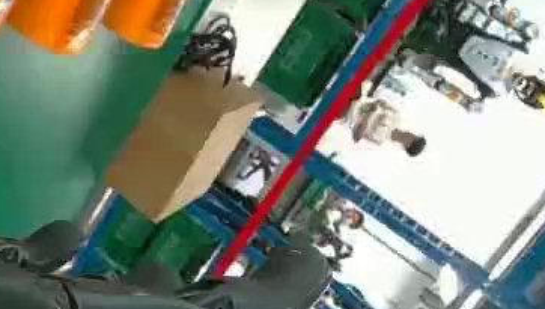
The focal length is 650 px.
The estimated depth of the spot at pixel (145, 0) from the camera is 63.3 cm.
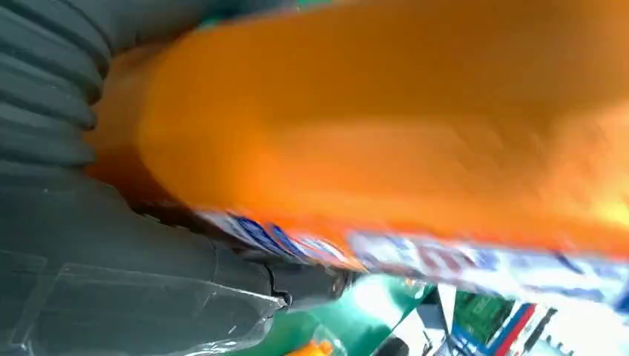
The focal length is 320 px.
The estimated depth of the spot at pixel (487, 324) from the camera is 219.9 cm.
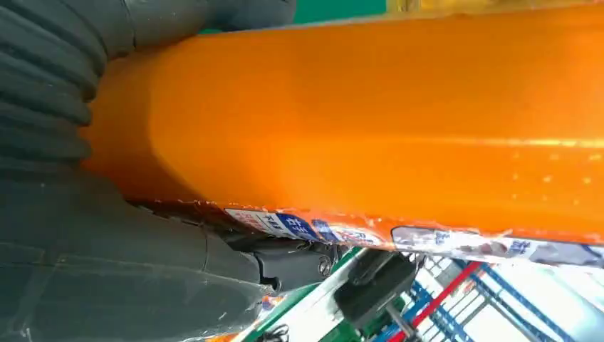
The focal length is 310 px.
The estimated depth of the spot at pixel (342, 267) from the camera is 78.0 cm.
